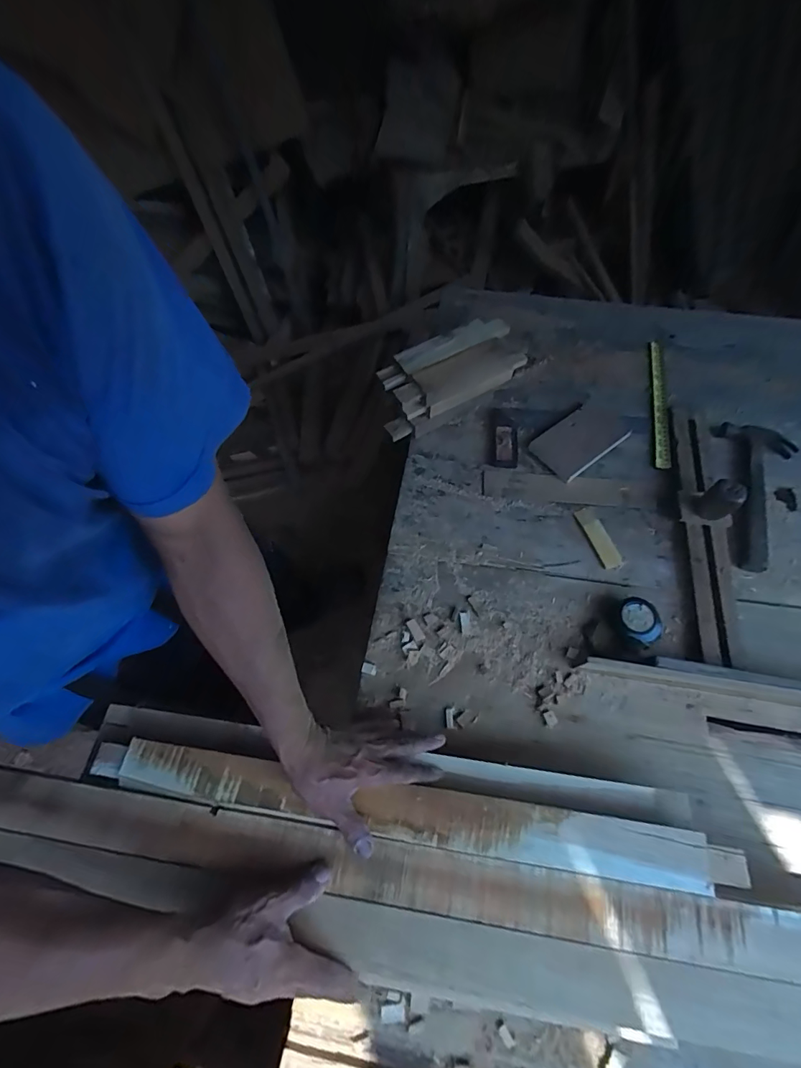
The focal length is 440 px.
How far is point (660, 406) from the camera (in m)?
0.793
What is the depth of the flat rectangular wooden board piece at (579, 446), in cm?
75.0
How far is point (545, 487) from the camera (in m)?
0.719
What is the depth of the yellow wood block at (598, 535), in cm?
68.2
